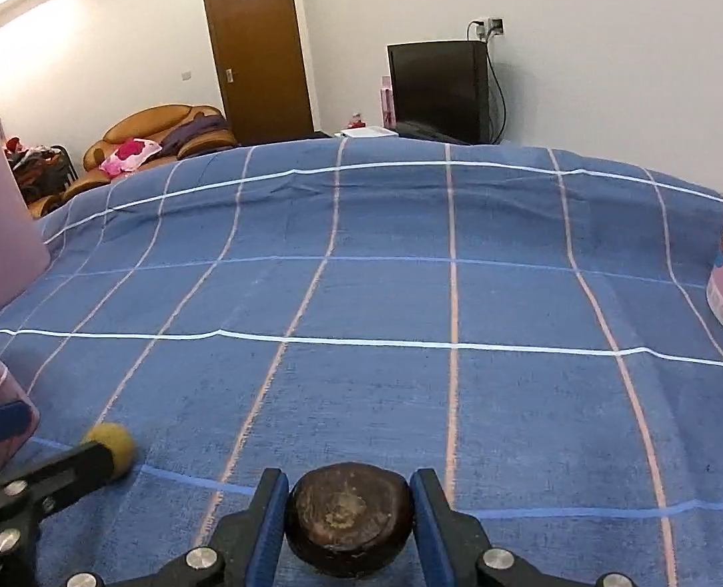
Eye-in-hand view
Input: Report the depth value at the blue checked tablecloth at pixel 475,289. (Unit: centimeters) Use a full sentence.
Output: The range from the camera to the blue checked tablecloth at pixel 475,289 is 24.5 cm.
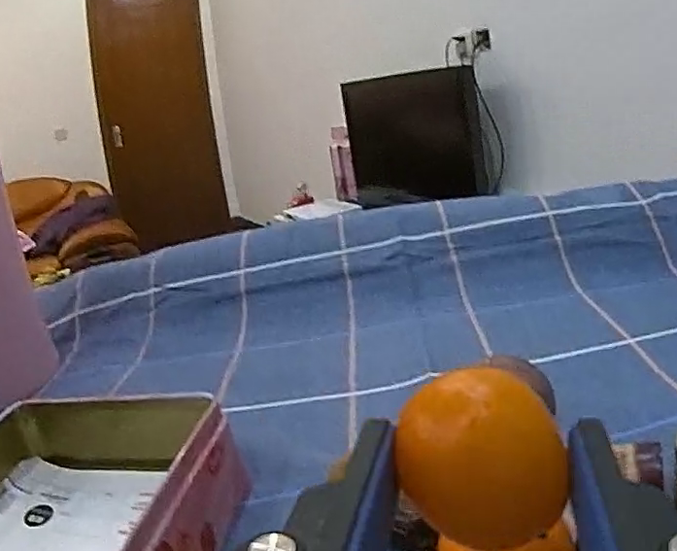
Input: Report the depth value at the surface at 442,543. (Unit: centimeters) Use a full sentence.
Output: The range from the camera to the surface at 442,543 is 18.8 cm.
